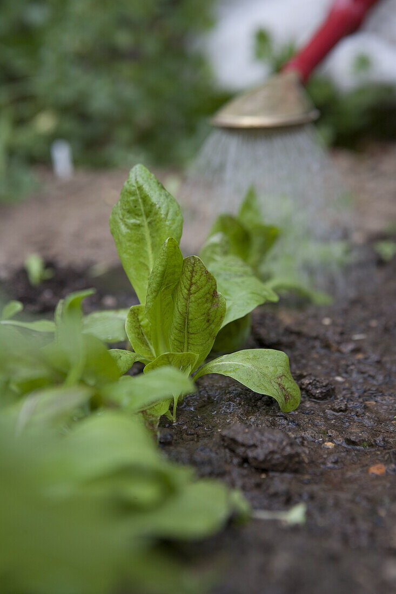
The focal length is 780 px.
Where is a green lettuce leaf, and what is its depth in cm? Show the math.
Location: (143, 225)
Endpoints: (141, 303), (148, 171)
Span in the image = √((148 − 141)² + (303 − 171)²) = 132 px
Actual span ≈ 6.3 cm
Distance from the camera = focal length × actual span ÷ span in the image = 780 × 6.3 ÷ 132 = 37.2 cm
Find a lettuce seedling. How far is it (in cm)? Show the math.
Location: (188, 297)
Endpoints: (120, 195), (284, 411)
Span in the image = √((284 − 120)² + (411 − 195)²) = 271 px
Actual span ≈ 12.5 cm
Distance from the camera = focal length × actual span ÷ span in the image = 780 × 12.5 ÷ 271 = 36.0 cm
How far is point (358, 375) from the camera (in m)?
0.410
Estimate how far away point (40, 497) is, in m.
0.243
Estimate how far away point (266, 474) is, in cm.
31.5
